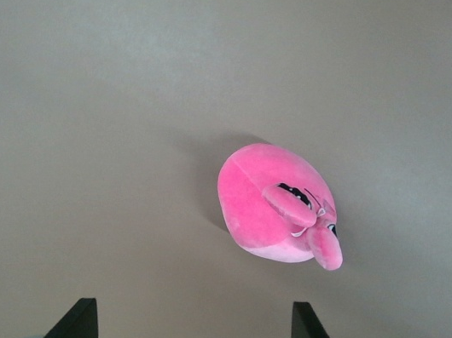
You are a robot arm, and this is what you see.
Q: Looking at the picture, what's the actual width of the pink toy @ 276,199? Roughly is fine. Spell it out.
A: One hundred fifty-seven millimetres
